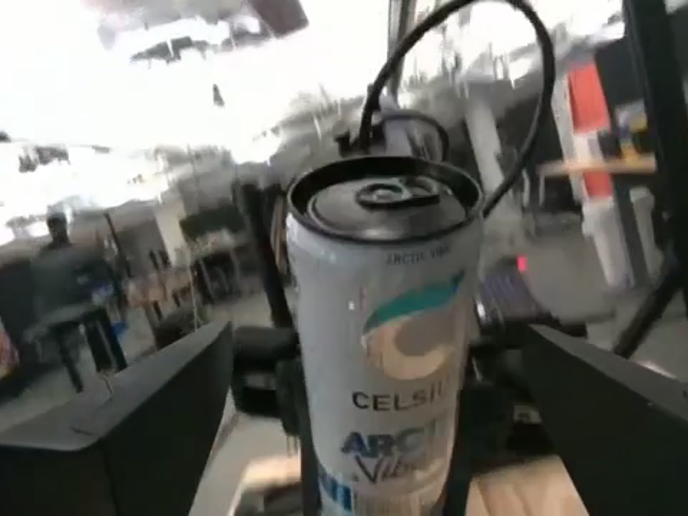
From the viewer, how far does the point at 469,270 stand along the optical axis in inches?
5.28

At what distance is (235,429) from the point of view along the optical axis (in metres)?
3.05

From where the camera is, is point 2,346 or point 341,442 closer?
point 341,442

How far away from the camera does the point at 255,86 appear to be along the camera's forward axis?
3760 millimetres

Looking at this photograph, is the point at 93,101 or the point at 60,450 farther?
the point at 93,101

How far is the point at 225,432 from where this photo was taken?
9.988ft

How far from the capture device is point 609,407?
78 mm

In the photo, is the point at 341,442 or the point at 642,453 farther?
the point at 341,442

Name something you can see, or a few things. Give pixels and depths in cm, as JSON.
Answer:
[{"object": "can", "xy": [383, 346], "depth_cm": 13.8}]

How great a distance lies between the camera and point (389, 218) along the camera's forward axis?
0.427 ft

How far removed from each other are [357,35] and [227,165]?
1.51 metres

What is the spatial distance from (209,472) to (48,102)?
9.786 feet

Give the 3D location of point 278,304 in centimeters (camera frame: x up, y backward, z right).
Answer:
(-12.2, -121.3, -17.1)

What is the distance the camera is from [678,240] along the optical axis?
61.5cm

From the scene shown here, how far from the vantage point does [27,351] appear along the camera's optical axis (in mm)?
4003

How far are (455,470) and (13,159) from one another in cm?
474.3

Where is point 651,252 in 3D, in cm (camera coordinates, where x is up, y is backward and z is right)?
(3.3, -306.7, 202.3)

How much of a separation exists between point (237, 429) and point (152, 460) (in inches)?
127.50
